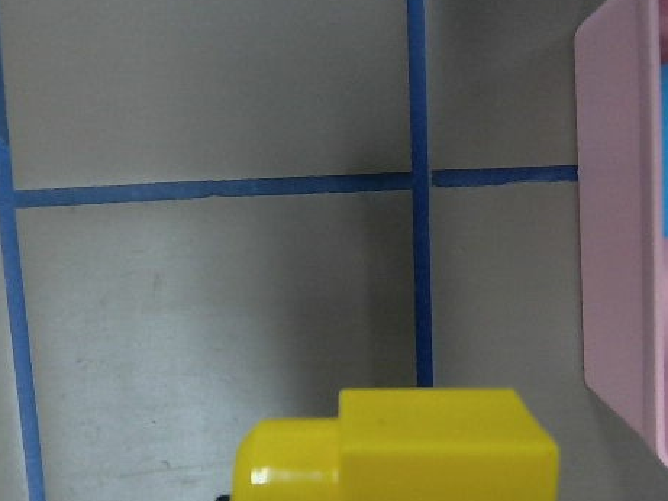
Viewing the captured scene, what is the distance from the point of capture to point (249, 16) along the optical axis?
1.205 ft

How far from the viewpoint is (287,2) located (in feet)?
1.207

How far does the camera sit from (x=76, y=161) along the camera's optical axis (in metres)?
0.367

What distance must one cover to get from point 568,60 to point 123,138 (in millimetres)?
248

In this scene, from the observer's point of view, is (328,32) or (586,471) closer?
(328,32)

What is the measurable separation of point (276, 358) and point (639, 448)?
0.224 m

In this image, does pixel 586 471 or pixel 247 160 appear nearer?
pixel 247 160

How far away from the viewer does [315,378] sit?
38.4 centimetres

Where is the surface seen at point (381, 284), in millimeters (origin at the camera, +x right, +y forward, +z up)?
(27, 382, -19)

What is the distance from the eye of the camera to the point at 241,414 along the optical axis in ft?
1.258

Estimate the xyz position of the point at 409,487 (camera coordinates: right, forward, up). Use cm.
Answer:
(1.4, 12.0, -4.3)

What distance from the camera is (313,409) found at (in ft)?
1.265

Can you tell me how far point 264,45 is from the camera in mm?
369

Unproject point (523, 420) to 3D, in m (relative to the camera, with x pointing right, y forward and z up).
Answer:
(0.038, 0.132, -0.034)

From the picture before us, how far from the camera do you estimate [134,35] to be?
364 millimetres

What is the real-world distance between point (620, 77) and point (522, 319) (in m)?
0.140

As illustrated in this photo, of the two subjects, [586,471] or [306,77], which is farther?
[586,471]

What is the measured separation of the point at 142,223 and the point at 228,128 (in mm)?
71

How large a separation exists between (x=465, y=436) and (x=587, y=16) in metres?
0.322

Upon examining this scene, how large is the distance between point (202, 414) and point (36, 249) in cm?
13.0

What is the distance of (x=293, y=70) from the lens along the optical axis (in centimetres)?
37.1
